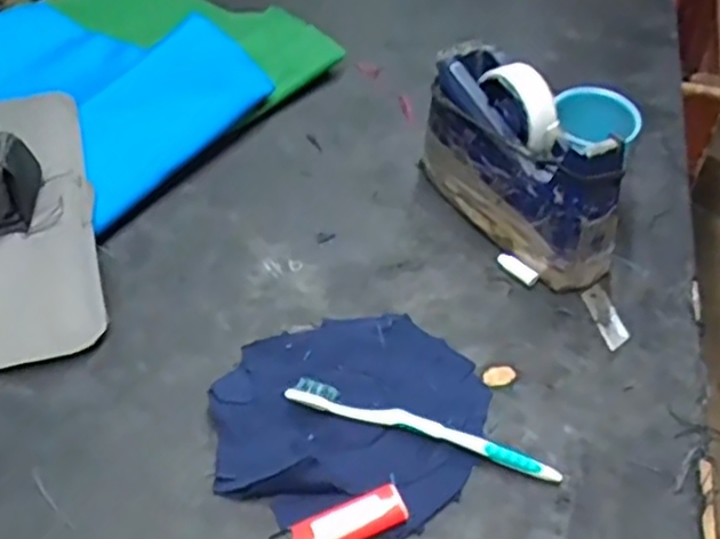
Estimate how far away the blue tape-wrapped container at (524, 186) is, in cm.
61.7
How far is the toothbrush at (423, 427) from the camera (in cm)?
47.9
